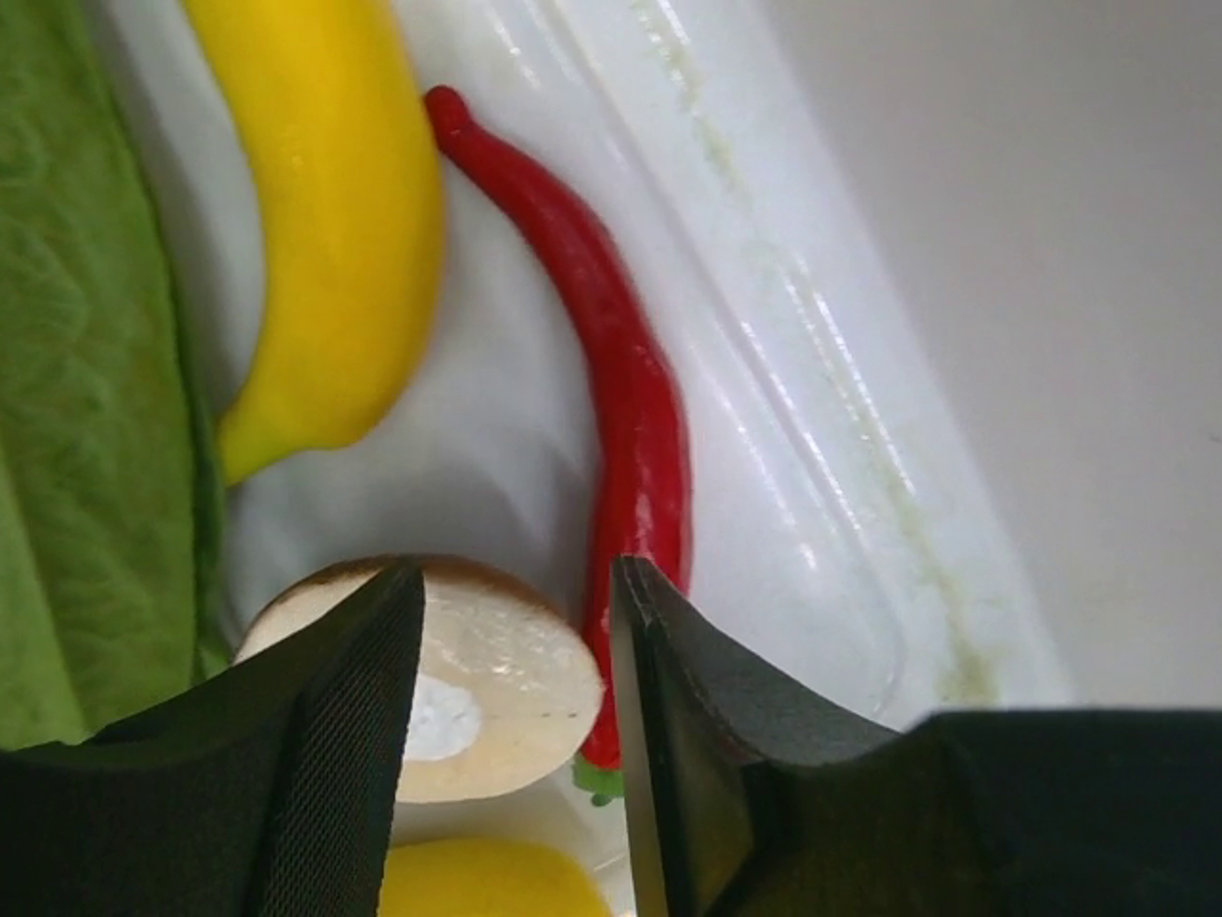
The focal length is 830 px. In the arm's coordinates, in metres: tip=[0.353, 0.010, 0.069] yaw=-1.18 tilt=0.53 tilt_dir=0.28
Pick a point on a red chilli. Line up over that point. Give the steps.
Red chilli: pixel (640, 511)
Spot straight below the gripper: (507, 470)
Error right in the image ≈ 0.029 m
Error up in the image ≈ -0.003 m
Image right, in the arm's axes = (cos(yaw), sin(yaw)) = (cos(-1.18), sin(-1.18)) = (0.381, -0.925)
Image up, in the arm's axes = (-sin(yaw), cos(yaw)) = (0.925, 0.381)
Move = error right · image right + error up · image up = 0.029 · (0.381, -0.925) + (-0.003) · (0.925, 0.381) = (0.008, -0.028) m
Goal = tip + move = (0.353, 0.010) + (0.008, -0.028) = (0.361, -0.018) m
Distance to move = √(0.008² + (-0.028)²) = 0.029 m
Lined up before the move (within 0.02 m)? 0.029 ≥ 0.02, so no
